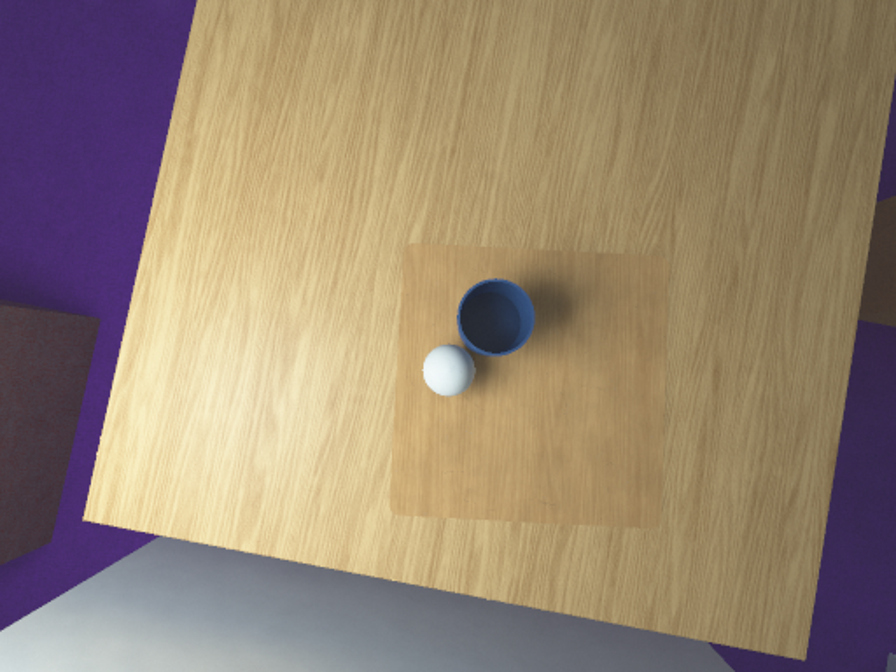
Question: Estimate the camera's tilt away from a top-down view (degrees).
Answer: roughly 3 deg

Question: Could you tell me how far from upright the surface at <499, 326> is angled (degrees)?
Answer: roughly 90 deg

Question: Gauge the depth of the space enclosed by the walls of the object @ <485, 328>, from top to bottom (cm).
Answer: roughly 10.0 centimeters

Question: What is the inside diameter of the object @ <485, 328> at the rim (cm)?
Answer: roughly 9.4 centimeters

